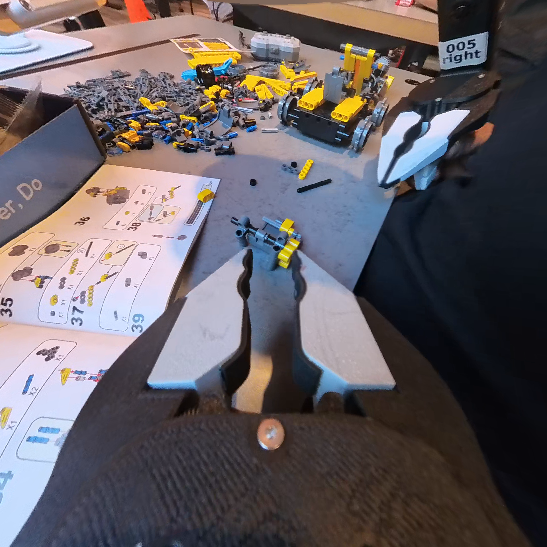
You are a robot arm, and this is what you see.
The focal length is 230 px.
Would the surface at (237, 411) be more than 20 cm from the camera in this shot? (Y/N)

N

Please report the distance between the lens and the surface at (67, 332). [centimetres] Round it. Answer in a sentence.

The scene depth at the surface at (67, 332) is 14 cm.

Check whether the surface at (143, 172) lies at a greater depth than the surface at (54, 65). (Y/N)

N

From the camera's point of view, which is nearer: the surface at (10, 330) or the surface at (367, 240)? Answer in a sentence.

Of the surface at (10, 330) and the surface at (367, 240), the one in front from the camera's view is the surface at (10, 330).

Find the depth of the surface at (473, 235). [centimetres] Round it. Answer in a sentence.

The distance between the camera and the surface at (473, 235) comes out to 14 cm.

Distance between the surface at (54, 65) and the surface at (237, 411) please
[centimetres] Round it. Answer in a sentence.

The distance of the surface at (54, 65) from the surface at (237, 411) is about 62 cm.

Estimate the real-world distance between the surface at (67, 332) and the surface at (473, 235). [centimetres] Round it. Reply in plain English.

Straight-line distance, the surface at (67, 332) to the surface at (473, 235): 26 cm.

